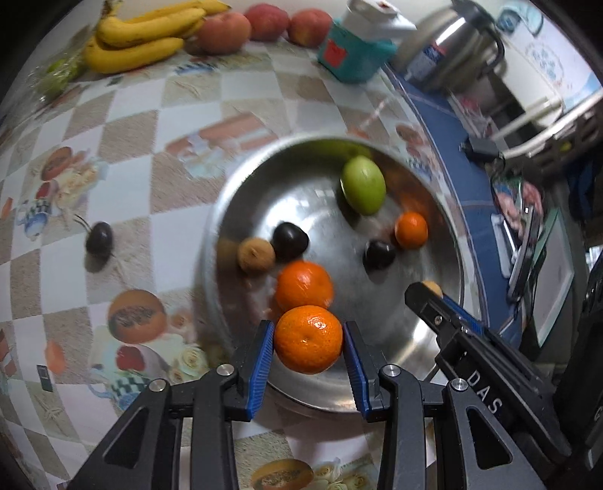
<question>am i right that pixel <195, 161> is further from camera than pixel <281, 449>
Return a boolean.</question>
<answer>True</answer>
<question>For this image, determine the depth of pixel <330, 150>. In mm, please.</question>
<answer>186</answer>
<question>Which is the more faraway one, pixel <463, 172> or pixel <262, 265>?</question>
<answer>pixel <463, 172></answer>
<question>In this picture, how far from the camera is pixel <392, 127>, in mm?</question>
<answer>258</answer>
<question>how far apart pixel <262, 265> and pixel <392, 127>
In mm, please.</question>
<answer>260</answer>
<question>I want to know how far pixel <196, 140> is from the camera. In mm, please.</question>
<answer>171</answer>
